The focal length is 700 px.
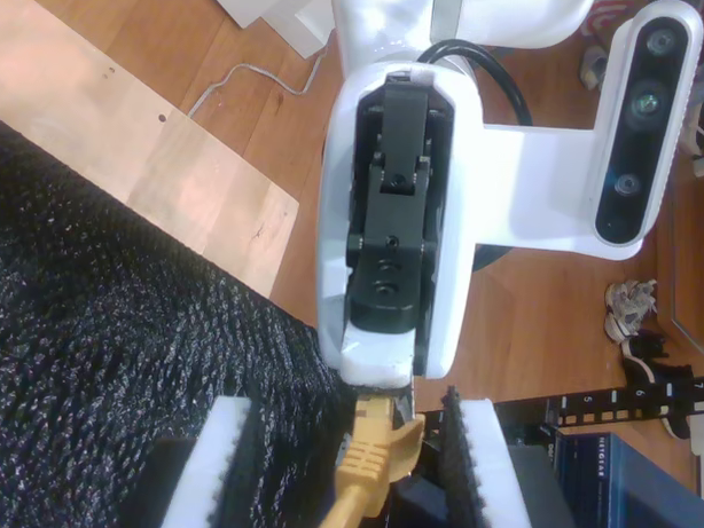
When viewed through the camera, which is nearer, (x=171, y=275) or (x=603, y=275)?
(x=171, y=275)

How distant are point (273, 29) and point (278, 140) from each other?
39.5cm

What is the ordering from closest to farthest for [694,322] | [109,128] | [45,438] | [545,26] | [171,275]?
[545,26]
[45,438]
[171,275]
[109,128]
[694,322]

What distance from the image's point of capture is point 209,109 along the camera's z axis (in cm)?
203.3

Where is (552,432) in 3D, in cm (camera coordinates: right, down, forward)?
(17.8, 15.0, 62.3)

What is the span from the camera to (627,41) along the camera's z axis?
252 millimetres

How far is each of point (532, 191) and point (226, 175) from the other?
1.869ft

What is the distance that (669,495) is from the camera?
635 millimetres

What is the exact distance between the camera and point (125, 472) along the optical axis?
52.7 centimetres

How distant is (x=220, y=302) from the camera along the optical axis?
2.042 feet

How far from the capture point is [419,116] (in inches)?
8.78

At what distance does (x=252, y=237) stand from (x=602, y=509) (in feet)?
1.52

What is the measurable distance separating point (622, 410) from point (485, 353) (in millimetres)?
2246

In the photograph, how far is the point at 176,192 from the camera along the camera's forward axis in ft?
2.49

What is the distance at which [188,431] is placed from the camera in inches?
22.48

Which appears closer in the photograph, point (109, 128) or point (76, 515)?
point (76, 515)

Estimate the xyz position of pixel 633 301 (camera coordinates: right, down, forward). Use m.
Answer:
(1.538, 0.207, 3.828)
